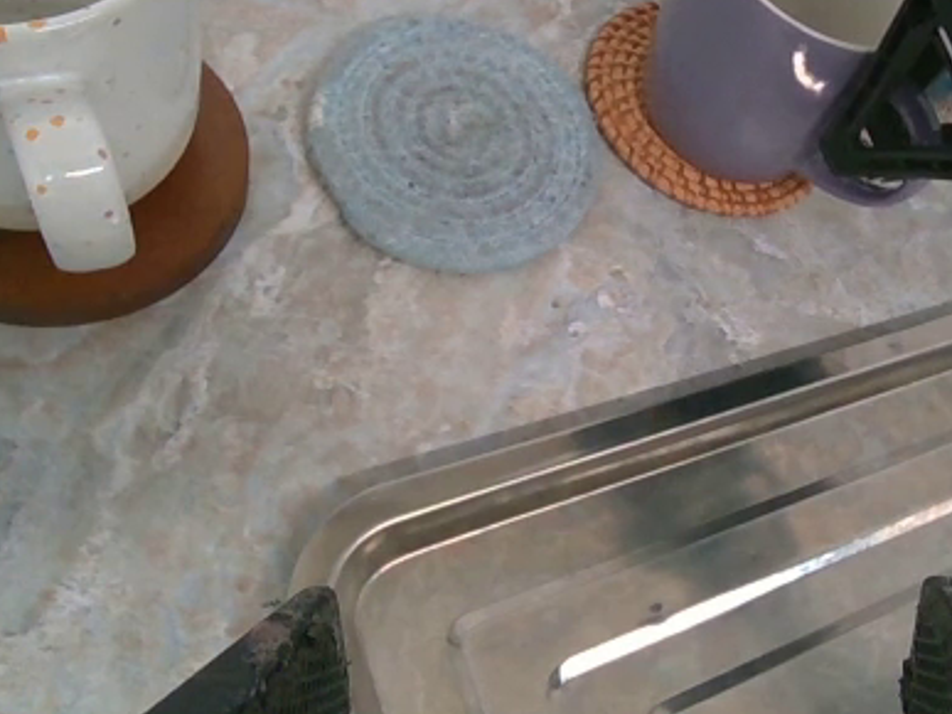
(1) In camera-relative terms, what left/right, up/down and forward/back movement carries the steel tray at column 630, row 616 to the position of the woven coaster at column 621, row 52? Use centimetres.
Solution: 0.2 to the left, then 19.6 up, then 9.9 forward
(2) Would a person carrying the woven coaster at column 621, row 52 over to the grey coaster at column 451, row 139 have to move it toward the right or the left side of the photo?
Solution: left
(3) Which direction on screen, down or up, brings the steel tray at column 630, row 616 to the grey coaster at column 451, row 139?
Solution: up
